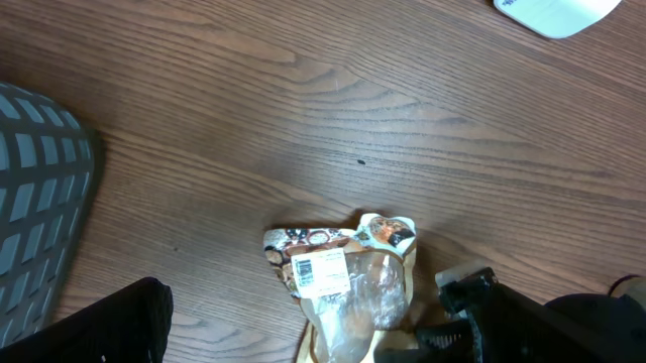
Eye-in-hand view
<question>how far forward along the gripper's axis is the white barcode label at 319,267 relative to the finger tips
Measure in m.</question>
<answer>Around 0.170 meters to go.</answer>
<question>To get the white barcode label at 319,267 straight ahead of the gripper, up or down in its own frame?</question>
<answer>Shift down.</answer>
